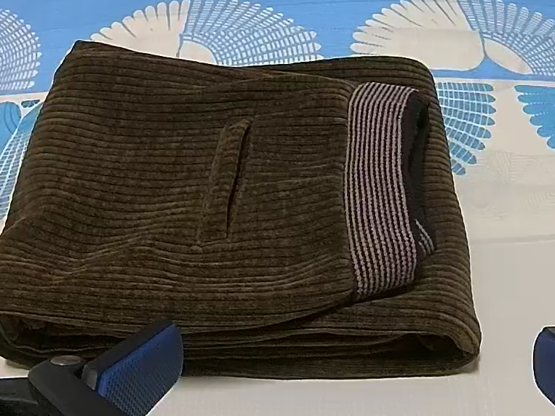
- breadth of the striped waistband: 0.042m.
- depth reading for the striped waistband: 0.314m.
